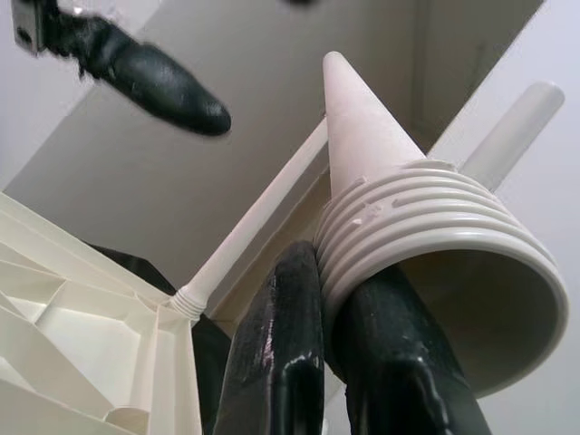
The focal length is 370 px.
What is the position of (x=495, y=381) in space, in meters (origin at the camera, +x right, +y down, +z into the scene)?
(0.044, 0.036, 0.078)

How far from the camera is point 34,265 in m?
0.326

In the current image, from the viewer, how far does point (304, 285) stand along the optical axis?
65 millimetres

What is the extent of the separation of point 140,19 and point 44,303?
0.791m

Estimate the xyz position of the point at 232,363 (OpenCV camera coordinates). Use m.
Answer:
(-0.010, 0.026, 0.063)

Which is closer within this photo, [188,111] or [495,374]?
[495,374]

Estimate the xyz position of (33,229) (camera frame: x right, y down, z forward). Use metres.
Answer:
(-0.248, 0.016, 0.353)

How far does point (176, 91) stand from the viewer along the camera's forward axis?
16.3 centimetres

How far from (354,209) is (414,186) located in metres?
0.013

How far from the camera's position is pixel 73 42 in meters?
0.153

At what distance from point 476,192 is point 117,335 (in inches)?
13.76

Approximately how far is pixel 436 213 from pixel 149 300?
15.39 inches

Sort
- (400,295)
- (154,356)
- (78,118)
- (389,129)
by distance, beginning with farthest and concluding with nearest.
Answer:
(78,118) > (154,356) > (389,129) > (400,295)

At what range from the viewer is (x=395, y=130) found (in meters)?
0.123

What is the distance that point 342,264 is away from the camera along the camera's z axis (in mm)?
68

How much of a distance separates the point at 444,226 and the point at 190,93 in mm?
138

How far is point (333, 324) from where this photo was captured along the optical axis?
69 mm

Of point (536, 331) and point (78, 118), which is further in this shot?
point (78, 118)

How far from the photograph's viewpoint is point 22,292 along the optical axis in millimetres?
293

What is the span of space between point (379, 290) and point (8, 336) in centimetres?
24.7

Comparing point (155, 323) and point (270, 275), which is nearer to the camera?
point (270, 275)

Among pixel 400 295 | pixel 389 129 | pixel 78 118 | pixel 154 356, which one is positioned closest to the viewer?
pixel 400 295

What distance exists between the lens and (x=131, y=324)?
363mm
